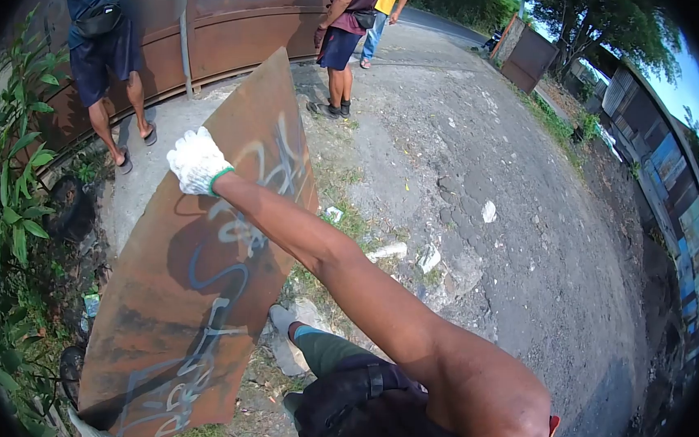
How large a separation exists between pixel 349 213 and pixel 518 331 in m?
1.670

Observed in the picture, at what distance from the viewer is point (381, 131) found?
2063 millimetres

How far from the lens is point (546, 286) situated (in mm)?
1831

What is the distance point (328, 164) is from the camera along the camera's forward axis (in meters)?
1.672

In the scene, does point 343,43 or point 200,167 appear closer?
point 200,167

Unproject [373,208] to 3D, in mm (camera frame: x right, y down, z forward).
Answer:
(158, -69, 1665)

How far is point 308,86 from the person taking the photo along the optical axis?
1.956 meters

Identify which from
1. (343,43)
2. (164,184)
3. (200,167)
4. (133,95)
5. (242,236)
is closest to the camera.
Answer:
(200,167)

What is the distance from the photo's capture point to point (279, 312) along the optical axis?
115.4 cm

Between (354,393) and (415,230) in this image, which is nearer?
(354,393)

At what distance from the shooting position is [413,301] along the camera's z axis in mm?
224

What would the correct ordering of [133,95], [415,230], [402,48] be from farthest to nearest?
[402,48] > [415,230] > [133,95]

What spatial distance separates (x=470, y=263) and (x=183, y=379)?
1862 millimetres

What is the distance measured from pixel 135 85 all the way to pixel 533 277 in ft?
10.737

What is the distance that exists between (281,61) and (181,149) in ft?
1.423

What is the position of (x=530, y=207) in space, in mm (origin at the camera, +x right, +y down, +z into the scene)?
(1989, -121, 2244)

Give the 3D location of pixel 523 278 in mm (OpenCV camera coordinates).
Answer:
(1549, 535, 1806)

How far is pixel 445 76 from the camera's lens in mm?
3139

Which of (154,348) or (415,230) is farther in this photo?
(415,230)

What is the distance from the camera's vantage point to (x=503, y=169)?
2.402 m

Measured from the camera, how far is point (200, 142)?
37.9 cm

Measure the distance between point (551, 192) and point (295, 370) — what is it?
3.502 metres

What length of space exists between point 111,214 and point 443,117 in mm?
3055
